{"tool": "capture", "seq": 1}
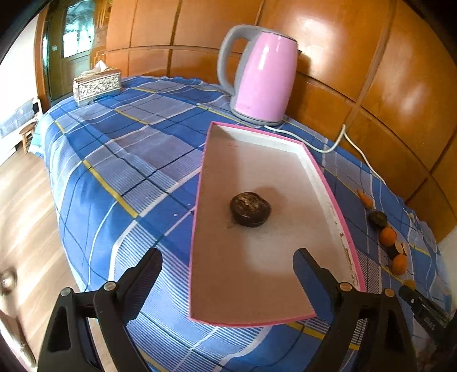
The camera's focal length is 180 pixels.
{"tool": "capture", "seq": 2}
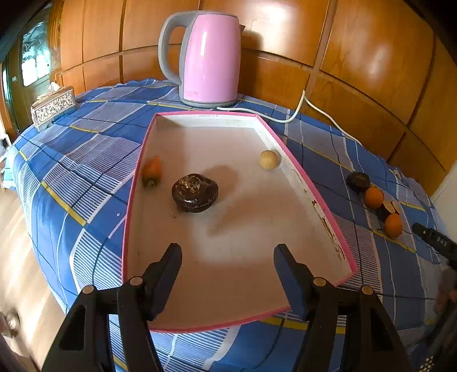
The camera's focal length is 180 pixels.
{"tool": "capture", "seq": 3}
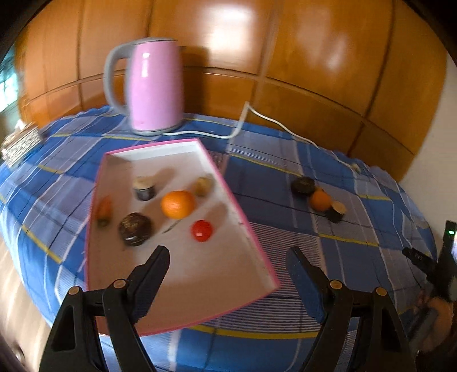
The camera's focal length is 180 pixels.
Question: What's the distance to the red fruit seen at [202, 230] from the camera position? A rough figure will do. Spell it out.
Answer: Nineteen centimetres

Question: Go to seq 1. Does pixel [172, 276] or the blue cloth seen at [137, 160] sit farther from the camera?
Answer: The blue cloth seen at [137, 160]

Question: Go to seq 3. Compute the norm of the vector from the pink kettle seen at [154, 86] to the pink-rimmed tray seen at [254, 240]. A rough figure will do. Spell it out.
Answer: Thirty-six centimetres

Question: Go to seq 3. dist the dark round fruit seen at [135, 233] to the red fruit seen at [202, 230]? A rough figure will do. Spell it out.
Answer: Eight centimetres

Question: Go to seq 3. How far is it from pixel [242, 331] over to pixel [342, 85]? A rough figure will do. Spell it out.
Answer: Sixty-three centimetres

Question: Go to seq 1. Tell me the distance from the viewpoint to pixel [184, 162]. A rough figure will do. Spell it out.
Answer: Twenty-five centimetres

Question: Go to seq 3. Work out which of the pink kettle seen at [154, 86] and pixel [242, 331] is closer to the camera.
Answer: Pixel [242, 331]

